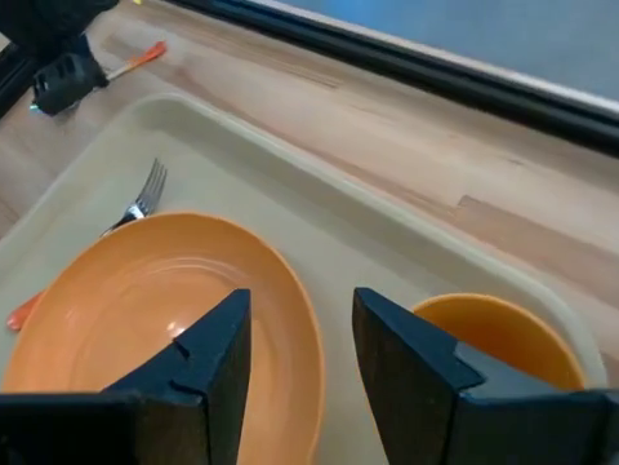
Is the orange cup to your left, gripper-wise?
No.
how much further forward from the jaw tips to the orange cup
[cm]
That'd be 6.3 cm.
